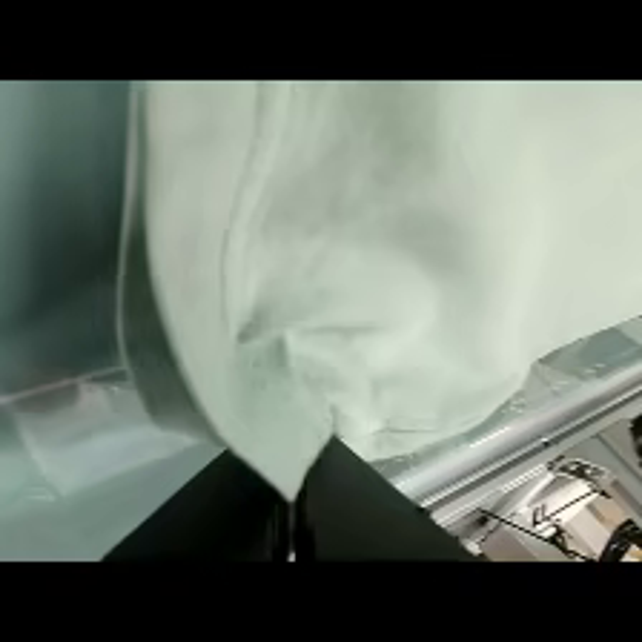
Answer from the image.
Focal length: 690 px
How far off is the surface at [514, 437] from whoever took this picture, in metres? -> 0.383
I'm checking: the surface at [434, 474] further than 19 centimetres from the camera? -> Yes.
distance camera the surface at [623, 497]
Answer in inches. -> 17.3
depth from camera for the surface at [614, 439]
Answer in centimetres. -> 45.7
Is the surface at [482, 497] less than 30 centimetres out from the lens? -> No.
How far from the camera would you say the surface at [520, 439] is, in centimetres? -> 39.5
